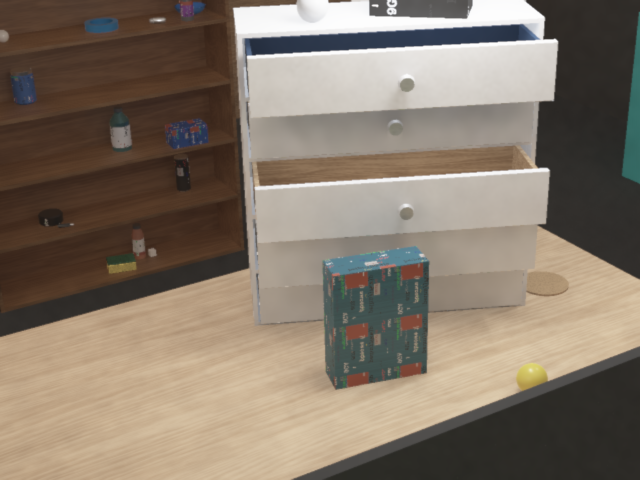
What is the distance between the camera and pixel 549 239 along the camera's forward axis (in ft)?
7.540

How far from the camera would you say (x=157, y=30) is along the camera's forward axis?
3.472m

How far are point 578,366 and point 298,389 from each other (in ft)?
1.611

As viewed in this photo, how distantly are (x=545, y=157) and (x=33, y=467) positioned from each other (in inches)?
138.42

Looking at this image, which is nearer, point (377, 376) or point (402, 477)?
point (402, 477)

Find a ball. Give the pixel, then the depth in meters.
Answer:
[530, 376], 1.734 meters

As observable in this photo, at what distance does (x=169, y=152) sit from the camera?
365.8 centimetres

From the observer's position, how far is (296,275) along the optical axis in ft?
6.132

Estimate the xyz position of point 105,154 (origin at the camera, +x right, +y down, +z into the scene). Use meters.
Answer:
(-0.744, -0.297, 3.652)

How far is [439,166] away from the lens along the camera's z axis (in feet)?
6.445

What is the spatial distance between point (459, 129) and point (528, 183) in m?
0.160

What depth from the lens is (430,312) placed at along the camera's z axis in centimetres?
202.1

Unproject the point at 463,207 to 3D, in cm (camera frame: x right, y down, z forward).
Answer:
(24.5, -5.6, 179.7)

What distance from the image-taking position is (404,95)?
5.599 ft

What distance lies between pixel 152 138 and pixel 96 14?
1.582 ft

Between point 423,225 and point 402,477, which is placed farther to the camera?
point 423,225

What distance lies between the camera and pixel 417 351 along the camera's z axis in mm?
1805

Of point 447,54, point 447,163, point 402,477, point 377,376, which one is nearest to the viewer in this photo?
point 402,477

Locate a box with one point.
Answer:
(375, 316)
